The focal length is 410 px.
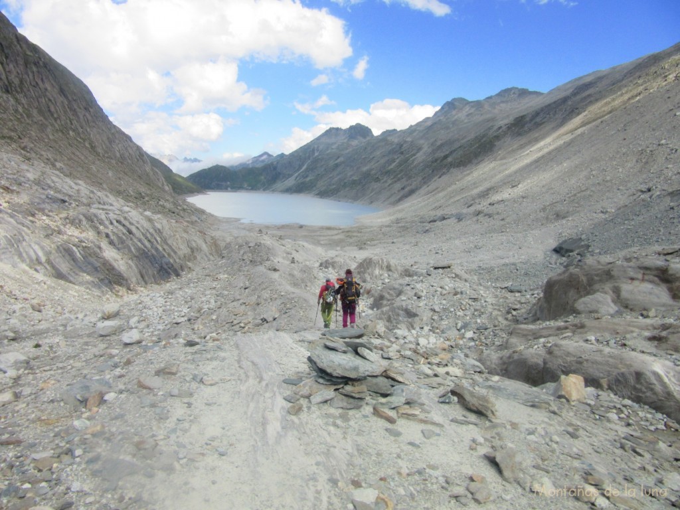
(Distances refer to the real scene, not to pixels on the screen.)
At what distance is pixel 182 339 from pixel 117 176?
3286 cm

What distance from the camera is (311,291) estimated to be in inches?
706

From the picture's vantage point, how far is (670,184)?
2378 centimetres

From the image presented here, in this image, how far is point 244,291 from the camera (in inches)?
620

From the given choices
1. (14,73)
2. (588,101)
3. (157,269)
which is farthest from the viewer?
(588,101)

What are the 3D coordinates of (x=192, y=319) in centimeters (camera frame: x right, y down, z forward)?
(-480, 208, 1325)

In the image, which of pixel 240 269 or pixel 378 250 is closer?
pixel 240 269

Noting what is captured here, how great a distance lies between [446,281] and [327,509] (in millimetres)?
11525

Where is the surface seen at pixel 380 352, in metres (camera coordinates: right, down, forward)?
(0.86, 2.06, 8.59)

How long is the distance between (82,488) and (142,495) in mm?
689

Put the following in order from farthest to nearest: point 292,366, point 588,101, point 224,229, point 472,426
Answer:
point 588,101 → point 224,229 → point 292,366 → point 472,426

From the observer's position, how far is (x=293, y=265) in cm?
2023

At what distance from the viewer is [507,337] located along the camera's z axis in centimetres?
1022

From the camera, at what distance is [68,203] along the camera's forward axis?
17.6 m

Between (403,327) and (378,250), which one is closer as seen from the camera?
(403,327)

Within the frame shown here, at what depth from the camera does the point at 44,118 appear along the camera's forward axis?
34.1 meters

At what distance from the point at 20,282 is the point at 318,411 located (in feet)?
36.1

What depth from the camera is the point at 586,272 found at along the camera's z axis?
11047 mm

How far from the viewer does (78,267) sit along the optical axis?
48.1 ft

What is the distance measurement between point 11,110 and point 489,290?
35.2 metres

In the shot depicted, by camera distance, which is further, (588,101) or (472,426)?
(588,101)

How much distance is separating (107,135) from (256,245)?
117 ft

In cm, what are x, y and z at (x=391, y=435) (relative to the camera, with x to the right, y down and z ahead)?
(72, 252, 570)
